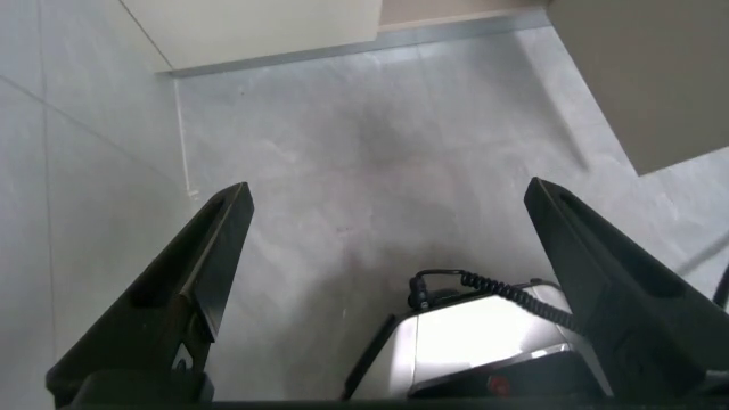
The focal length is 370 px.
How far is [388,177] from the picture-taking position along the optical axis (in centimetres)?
79.8

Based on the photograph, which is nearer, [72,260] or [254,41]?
[72,260]

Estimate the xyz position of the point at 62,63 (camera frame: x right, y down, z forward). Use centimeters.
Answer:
(-34.7, -16.9, 42.2)

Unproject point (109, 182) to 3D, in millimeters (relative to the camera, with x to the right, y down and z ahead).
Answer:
(-339, -36, 492)

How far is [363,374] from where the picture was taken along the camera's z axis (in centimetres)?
50.9

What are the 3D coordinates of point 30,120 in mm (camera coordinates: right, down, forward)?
(-332, -89, 365)

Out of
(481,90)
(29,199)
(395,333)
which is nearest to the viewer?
(29,199)

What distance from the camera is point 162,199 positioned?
0.642 meters

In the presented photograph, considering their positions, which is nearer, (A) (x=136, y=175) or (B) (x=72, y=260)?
(B) (x=72, y=260)

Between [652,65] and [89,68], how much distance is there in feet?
2.785

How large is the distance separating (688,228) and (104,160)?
1.147 meters

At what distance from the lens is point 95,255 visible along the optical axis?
43.9 cm

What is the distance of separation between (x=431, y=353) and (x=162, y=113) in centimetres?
63.6

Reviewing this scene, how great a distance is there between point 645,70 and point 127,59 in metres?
0.856

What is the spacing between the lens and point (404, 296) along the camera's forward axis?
752mm

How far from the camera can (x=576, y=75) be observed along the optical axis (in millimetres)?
878

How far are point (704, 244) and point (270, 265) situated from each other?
3.179 feet

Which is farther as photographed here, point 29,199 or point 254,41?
point 254,41

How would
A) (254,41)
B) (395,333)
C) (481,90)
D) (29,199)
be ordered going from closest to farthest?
(29,199)
(395,333)
(254,41)
(481,90)

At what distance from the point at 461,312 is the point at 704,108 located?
1.615 feet

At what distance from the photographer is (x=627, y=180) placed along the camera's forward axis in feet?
2.744

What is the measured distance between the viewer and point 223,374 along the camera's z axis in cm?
70.7

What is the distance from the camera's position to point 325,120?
2.666ft
